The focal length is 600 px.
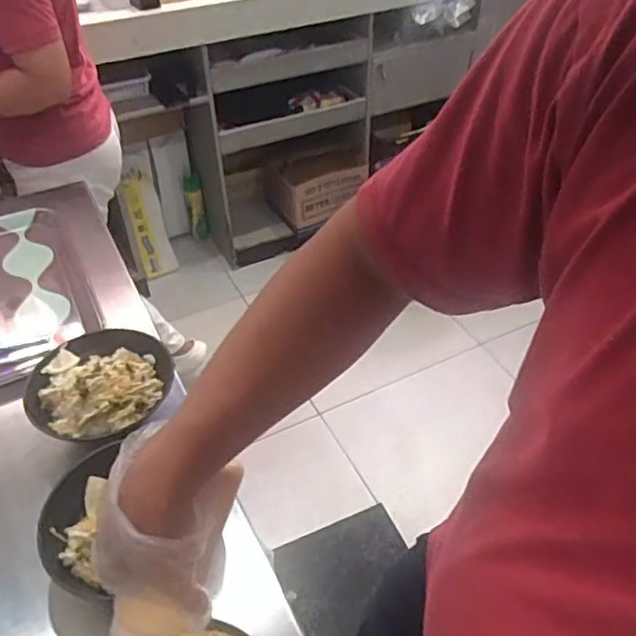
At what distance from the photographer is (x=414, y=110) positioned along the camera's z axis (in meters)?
2.194

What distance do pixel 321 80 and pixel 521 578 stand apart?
189.8 cm

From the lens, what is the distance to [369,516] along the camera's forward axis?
1532 millimetres

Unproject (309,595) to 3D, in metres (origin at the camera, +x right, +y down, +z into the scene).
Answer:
(-0.019, 0.653, 1.420)

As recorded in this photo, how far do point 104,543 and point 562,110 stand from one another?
426 mm

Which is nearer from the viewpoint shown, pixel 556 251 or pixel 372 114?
pixel 556 251

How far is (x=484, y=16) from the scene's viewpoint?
2.091m

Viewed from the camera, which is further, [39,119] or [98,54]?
[98,54]

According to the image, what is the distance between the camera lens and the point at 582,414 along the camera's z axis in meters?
0.262

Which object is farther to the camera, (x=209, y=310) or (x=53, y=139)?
(x=209, y=310)

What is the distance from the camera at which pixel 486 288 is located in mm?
368

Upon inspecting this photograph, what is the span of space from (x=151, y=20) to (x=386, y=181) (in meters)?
1.505

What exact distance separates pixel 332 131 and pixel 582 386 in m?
1.946

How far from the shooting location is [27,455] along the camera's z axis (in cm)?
79.9

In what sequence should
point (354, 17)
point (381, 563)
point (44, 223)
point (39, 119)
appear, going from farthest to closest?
1. point (354, 17)
2. point (381, 563)
3. point (39, 119)
4. point (44, 223)

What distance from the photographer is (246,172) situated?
2.231m

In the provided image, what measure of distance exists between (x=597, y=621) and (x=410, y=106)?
209.7 centimetres

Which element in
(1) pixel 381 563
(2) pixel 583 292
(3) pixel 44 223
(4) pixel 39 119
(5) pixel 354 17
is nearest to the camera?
(2) pixel 583 292

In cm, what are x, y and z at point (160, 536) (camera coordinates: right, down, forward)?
(-11.2, 15.5, 42.8)

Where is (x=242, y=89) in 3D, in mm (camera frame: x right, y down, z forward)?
(-233, -704, 1853)

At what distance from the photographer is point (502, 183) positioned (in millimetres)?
308

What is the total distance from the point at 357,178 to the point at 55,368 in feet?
5.406

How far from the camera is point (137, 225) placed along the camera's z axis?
2.115 metres
